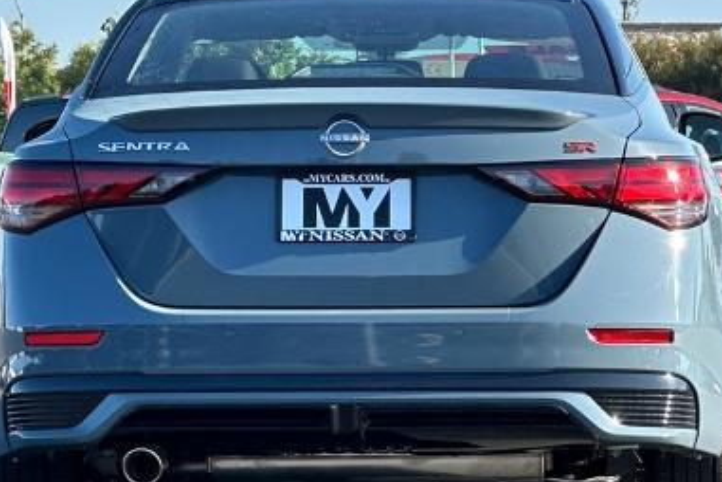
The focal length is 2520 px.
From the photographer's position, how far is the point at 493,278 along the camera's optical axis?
6426 mm

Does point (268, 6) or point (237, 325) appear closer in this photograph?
point (237, 325)

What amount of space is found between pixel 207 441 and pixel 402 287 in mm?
707

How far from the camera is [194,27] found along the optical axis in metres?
7.44

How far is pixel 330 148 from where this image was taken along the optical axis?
6.48 m

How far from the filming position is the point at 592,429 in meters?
6.42

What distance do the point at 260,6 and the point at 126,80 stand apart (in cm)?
63

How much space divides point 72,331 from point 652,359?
1495 millimetres

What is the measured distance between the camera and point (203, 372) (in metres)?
6.42

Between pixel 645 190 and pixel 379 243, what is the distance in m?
0.71

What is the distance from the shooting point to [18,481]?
7077 mm

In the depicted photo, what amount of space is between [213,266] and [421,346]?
1.89 feet

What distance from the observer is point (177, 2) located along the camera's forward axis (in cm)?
763

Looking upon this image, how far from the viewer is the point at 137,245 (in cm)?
652

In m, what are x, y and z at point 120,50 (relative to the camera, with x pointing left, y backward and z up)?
(0.70, -7.31, 0.55)

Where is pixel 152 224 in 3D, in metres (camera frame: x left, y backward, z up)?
(0.54, -6.52, 0.04)

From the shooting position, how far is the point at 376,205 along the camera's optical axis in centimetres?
644

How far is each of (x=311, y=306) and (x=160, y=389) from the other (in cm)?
44

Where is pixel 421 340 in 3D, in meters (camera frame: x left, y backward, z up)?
(-0.15, -6.38, -0.25)
